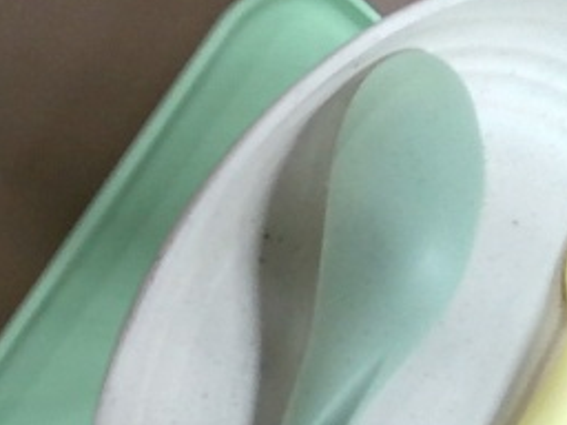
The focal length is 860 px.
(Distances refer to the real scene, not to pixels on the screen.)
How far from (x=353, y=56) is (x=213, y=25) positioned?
0.13 metres

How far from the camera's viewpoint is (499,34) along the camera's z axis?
18.3 cm

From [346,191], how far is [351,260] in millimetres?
14

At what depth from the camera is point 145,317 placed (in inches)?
5.91

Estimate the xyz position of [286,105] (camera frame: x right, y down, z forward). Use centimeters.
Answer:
(0.0, -1.8, 14.9)

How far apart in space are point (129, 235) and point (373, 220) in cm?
13.2

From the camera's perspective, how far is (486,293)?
214 mm

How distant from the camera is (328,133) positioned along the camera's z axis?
0.17m

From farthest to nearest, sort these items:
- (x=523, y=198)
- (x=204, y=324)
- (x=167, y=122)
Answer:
(x=167, y=122), (x=523, y=198), (x=204, y=324)

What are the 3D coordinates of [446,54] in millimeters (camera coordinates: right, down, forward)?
(32, -32, 183)

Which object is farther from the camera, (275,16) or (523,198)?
(275,16)

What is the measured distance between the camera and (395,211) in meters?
0.17

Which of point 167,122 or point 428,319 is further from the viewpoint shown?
point 167,122

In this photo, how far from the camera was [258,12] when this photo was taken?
278 mm

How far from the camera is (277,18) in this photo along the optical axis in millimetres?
285

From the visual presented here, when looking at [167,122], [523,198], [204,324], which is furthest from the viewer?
[167,122]

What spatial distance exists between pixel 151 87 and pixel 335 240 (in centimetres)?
12.1

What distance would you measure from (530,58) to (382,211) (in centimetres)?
5.0

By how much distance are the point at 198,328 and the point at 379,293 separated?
0.04 meters

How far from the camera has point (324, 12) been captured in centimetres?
29.2

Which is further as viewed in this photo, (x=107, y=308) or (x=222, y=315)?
(x=107, y=308)

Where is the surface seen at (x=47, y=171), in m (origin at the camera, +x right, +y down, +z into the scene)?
(-0.076, -0.013, 0.269)

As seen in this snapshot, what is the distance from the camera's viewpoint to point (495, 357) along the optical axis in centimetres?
22.1
